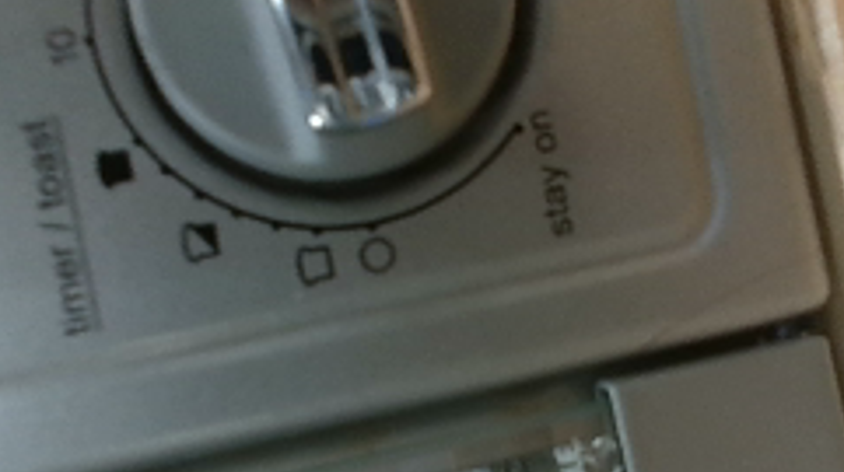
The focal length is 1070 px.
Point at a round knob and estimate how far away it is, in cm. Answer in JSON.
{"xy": [323, 40], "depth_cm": 8.6}
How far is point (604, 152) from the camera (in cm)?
10.3
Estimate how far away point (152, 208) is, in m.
0.10
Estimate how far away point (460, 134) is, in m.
0.10
